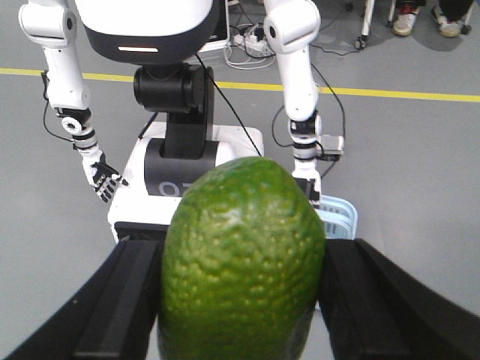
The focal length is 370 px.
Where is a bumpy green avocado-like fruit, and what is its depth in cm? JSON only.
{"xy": [244, 251], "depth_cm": 10.0}
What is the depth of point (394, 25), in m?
2.415
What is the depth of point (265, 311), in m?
0.103
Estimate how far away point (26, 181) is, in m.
1.600
